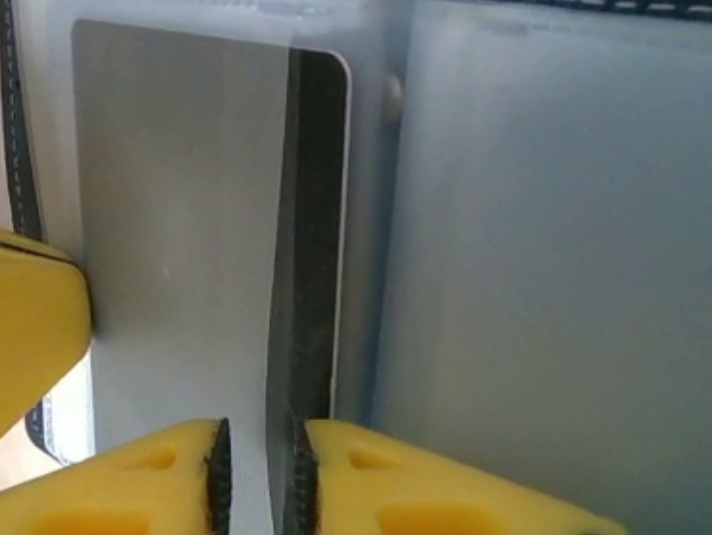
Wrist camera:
(1) Distance of the grey credit card near (183, 220) from the gripper fingertips?
A. 4 centimetres
B. 7 centimetres
Solution: A
